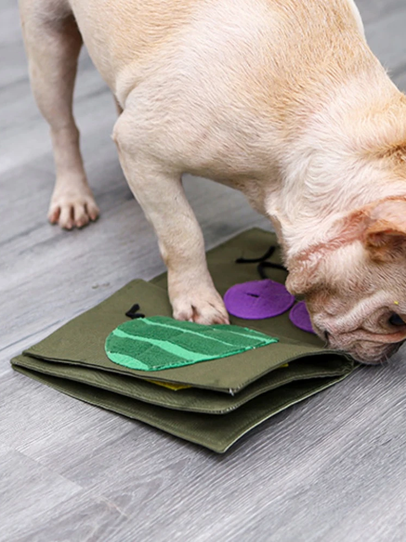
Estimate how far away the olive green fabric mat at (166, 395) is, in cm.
122.9
